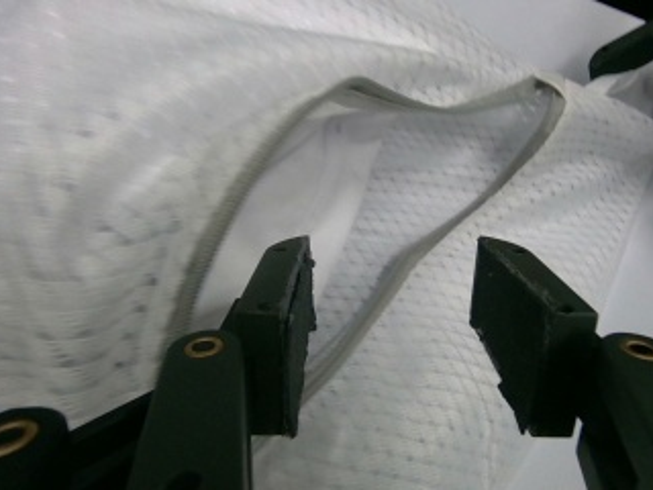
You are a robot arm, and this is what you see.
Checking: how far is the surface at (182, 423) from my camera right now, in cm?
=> 5.3
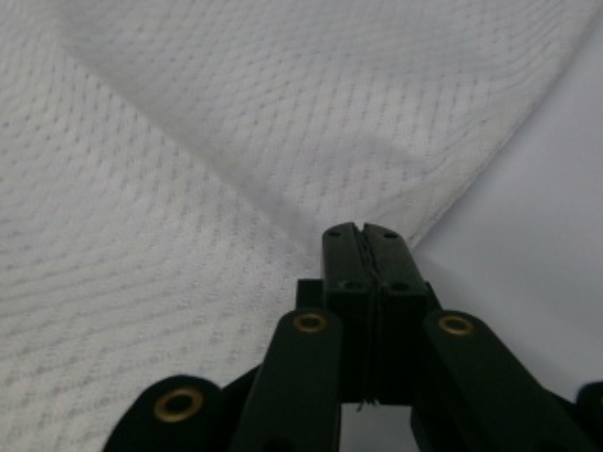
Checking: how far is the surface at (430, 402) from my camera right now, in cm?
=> 7.0
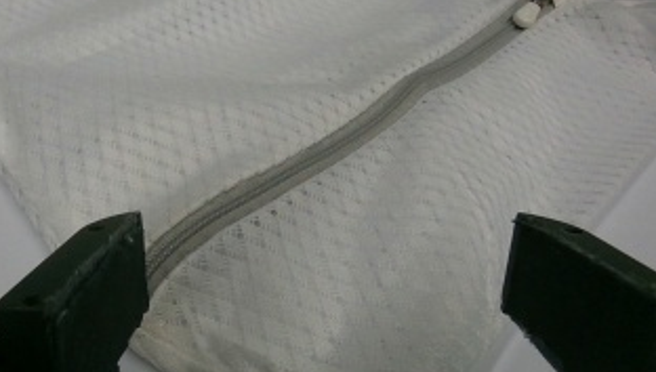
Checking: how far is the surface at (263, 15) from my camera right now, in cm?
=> 23.1
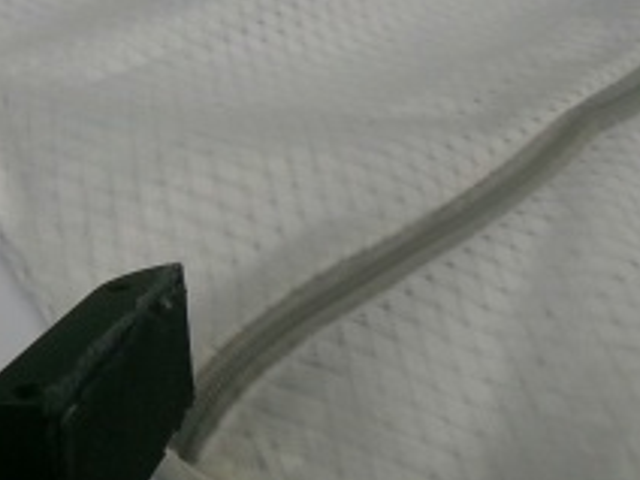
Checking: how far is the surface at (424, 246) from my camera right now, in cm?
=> 16.8
